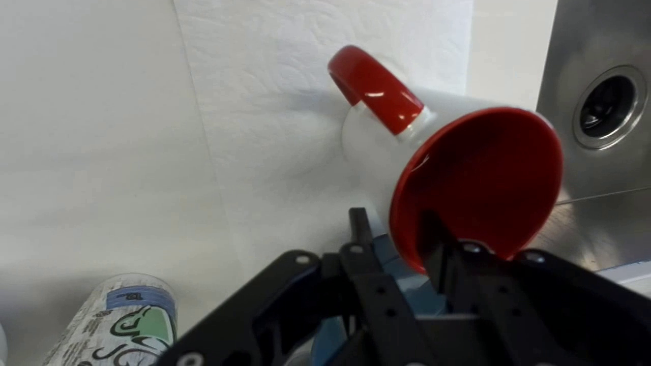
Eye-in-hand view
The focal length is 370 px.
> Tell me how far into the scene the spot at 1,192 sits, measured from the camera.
0.221 metres.
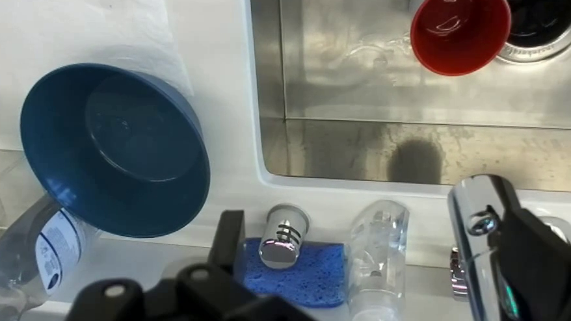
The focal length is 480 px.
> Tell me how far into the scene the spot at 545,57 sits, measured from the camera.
0.552 metres.
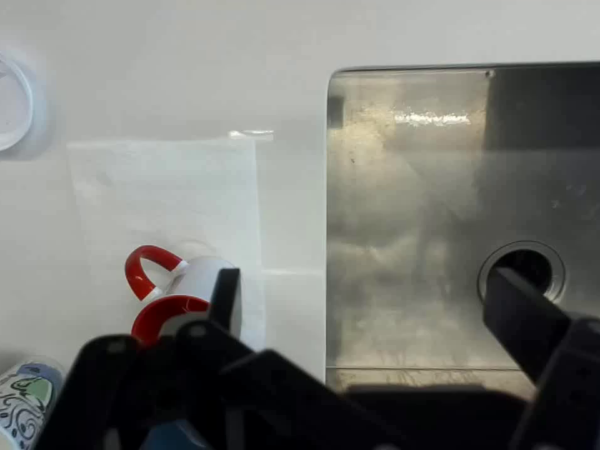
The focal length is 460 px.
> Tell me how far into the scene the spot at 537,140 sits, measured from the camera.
0.592 metres.
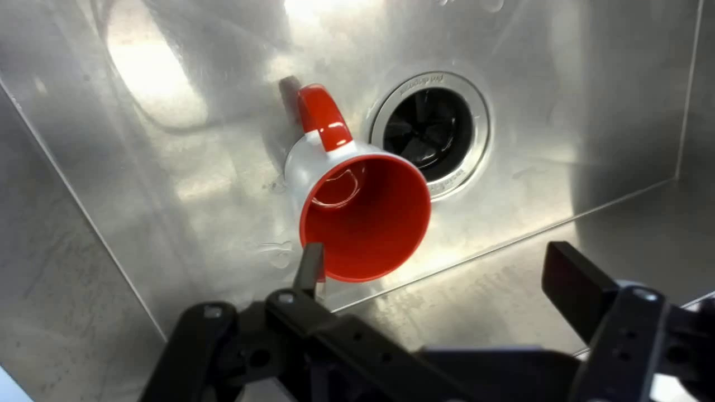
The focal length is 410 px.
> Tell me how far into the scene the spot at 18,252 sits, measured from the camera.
0.230 metres.
